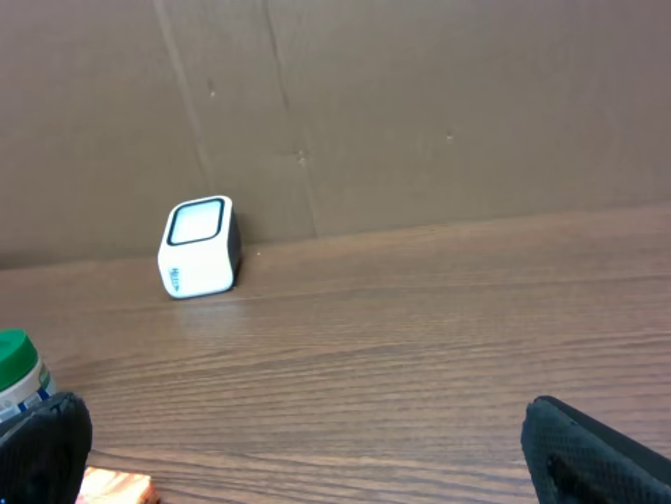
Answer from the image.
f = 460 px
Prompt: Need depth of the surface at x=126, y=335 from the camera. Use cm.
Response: 50 centimetres

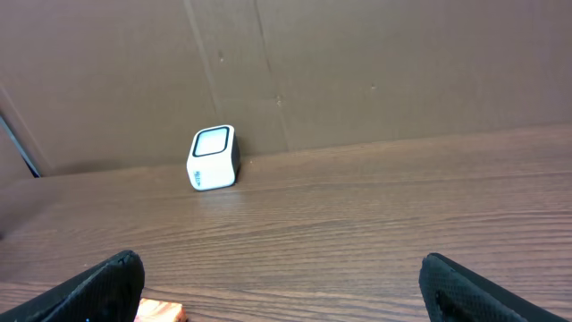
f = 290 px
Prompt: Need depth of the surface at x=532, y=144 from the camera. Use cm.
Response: 47 centimetres

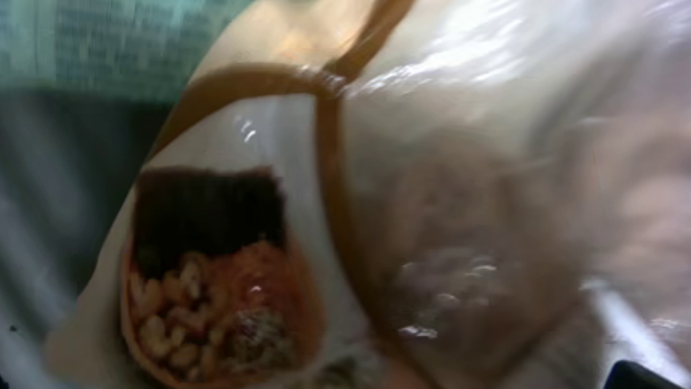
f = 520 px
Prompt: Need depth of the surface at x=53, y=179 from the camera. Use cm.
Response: 10 centimetres

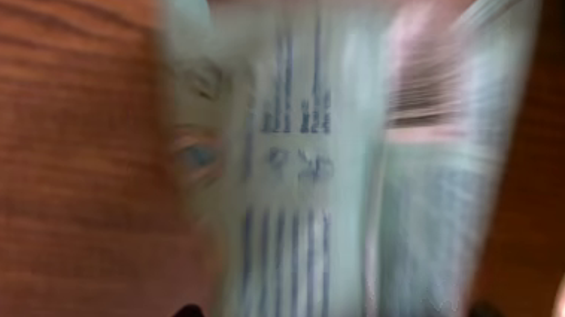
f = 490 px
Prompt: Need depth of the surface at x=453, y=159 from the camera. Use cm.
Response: 16 centimetres

